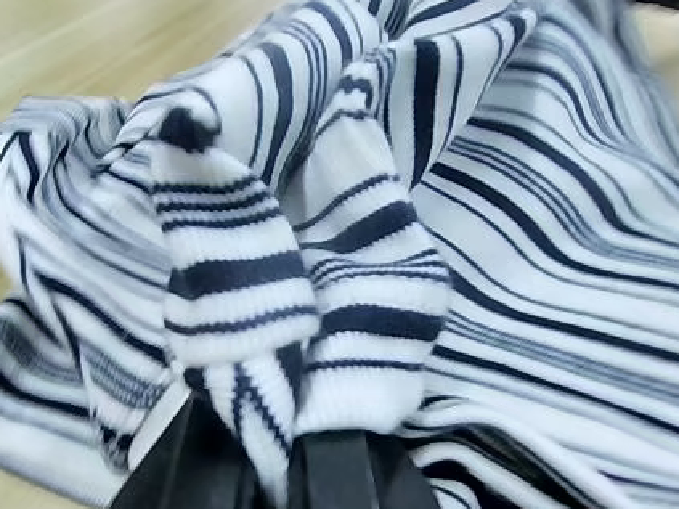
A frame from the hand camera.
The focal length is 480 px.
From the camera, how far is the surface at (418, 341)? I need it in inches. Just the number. 3.0
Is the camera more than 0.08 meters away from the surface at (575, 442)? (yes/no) yes
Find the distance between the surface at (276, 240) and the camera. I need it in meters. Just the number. 0.072
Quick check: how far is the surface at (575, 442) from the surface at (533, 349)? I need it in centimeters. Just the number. 2.4
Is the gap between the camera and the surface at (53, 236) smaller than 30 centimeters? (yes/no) yes
